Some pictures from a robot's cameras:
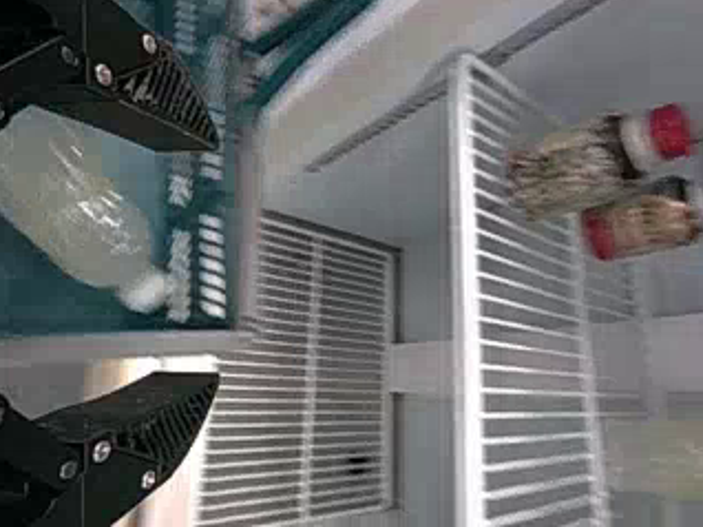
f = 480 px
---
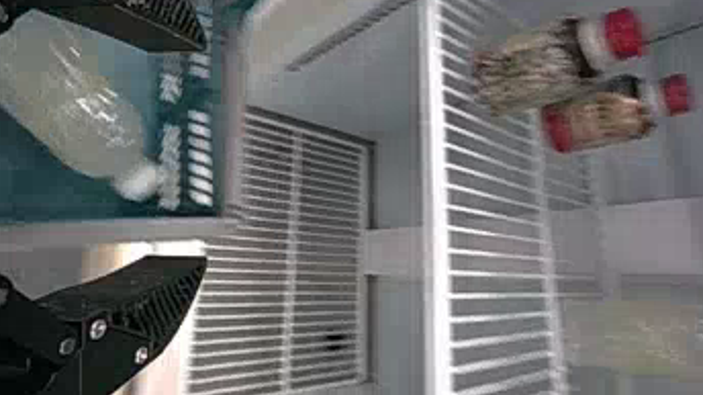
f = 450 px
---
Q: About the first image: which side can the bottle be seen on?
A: Right.
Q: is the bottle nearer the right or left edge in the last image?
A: Right.
